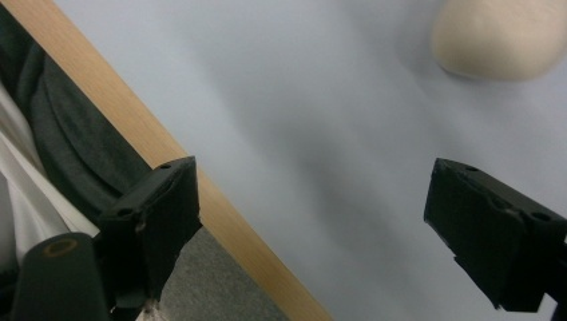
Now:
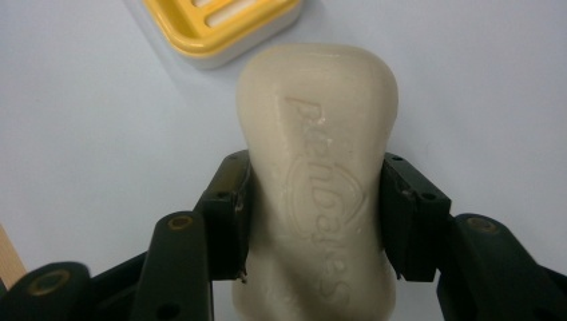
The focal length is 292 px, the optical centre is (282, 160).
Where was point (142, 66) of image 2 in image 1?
out of view
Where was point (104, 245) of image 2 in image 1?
[207, 37]
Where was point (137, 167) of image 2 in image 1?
out of view
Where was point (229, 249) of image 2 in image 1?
on the gripper
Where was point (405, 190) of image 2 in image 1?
on the gripper
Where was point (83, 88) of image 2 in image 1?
out of view
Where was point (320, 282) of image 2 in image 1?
out of view
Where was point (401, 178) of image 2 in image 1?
on the gripper
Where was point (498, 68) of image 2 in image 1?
out of view
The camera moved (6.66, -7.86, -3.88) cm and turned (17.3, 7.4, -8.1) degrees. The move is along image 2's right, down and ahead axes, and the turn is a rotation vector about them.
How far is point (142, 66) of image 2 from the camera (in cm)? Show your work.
In image 1: out of view, so can't triangulate
Estimated depth ≈ 20.2 cm
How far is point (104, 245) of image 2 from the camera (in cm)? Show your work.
In image 1: (207, 37)
Lens distortion: small
Without the rotation = (207, 37) rotated by (-17.3, -7.4, 8.1) degrees = (185, 118)
Disparity in y = 118 − 245 = -127 px
Pixels from centre = 118 − 160 = -42 px
Depth = (focal length × move down − pixels from centre × move ahead) / disparity = (292 × (-7.86) − (-42) × (-3.88)) / (-127) = (-2295.12 − 162.96) / (-127) = -2458.08 / (-127) = 19.4 cm
